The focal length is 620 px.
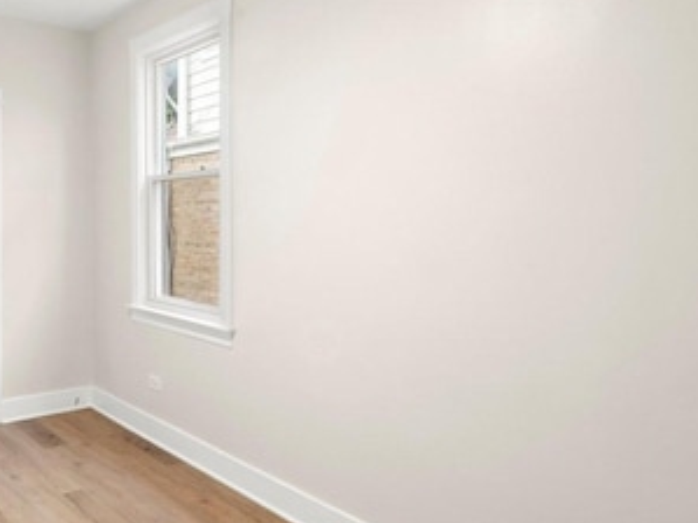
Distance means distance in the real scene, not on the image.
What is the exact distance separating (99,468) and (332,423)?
1377mm

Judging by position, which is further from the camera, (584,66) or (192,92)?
(192,92)

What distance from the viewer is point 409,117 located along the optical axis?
232 centimetres

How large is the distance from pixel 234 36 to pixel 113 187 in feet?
4.85

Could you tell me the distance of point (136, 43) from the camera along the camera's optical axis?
3.51m

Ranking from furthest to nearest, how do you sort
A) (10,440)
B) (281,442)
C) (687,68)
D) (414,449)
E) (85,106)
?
(85,106)
(10,440)
(281,442)
(414,449)
(687,68)

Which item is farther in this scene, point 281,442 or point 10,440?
point 10,440

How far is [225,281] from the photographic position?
3033mm

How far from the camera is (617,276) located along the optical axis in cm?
193

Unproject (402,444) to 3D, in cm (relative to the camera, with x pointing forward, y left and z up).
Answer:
(242, -16, -66)

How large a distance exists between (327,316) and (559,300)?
91 centimetres

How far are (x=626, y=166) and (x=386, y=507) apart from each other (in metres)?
1.45

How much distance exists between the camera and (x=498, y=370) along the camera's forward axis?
217 centimetres

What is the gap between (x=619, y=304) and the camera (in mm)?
1931

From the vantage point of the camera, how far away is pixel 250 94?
2.87 metres

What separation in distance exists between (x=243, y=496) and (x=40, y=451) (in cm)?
123

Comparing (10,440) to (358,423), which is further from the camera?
(10,440)

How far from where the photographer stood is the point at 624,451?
1950mm

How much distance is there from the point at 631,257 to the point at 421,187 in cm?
68

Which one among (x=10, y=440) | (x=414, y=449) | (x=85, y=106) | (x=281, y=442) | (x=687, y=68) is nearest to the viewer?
(x=687, y=68)

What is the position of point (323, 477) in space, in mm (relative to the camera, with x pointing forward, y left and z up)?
(2701, 142, -892)

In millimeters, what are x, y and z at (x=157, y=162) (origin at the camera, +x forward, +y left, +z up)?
(3634, 1188, 612)

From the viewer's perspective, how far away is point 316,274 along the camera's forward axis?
8.70ft
